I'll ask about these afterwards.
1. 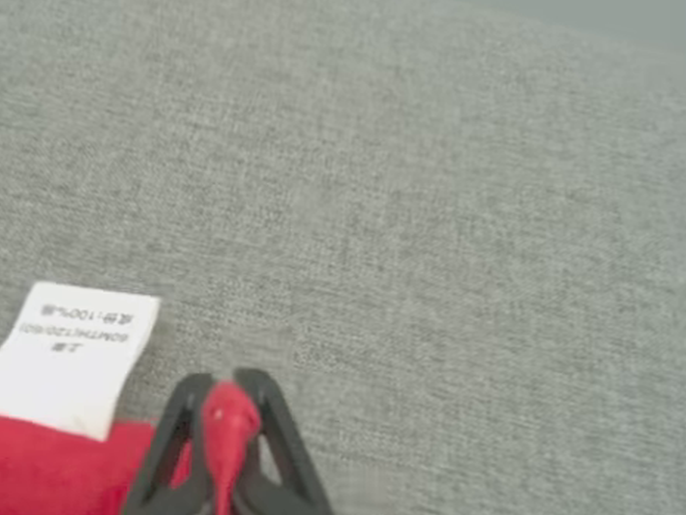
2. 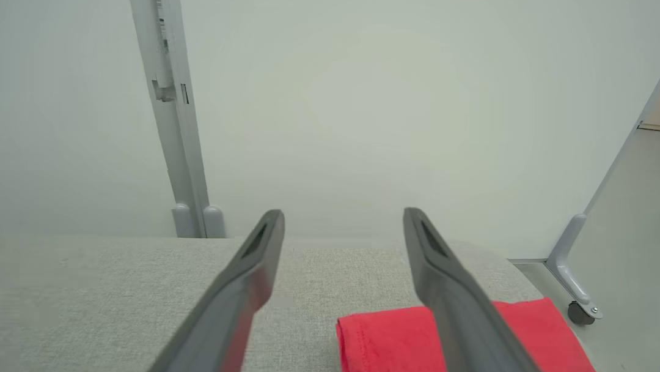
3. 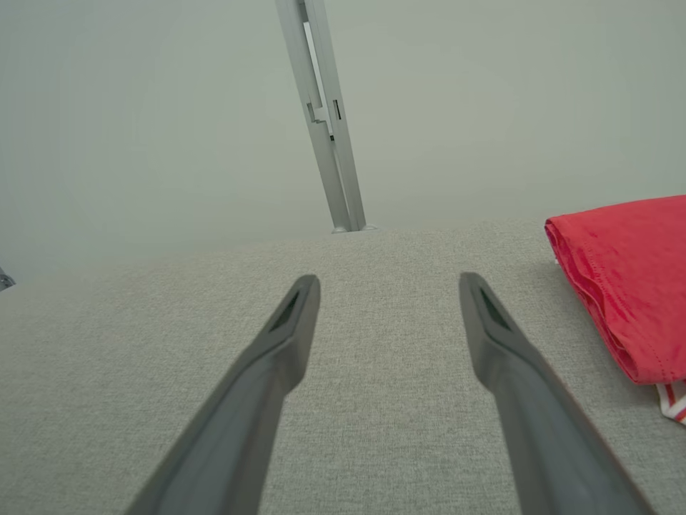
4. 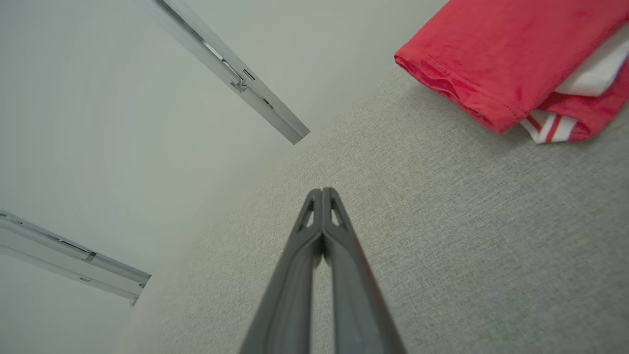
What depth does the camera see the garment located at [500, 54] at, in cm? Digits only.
17.0
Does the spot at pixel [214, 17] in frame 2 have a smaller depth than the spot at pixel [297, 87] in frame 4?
Yes.
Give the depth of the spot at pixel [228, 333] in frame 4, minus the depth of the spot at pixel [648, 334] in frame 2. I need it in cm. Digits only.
-58.3
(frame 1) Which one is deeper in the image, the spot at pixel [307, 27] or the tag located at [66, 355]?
spot at pixel [307, 27]
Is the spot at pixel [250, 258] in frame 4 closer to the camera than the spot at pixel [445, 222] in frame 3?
Yes.
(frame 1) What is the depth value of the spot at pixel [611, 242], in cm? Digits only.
19.7
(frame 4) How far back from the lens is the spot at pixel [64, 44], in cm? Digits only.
58.8
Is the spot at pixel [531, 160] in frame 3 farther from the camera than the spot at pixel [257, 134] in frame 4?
No.
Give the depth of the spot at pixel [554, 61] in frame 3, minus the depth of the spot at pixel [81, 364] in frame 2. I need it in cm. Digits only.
32.7
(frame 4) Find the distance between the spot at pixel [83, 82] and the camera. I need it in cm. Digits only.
64.4
